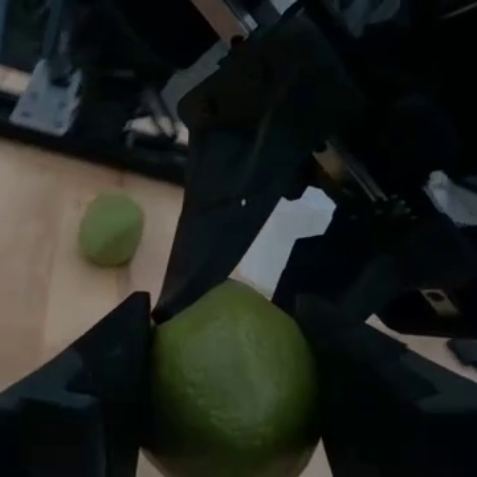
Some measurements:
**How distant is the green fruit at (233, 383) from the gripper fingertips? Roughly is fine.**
The green fruit at (233, 383) sits 1 inch from the gripper's fingertips.

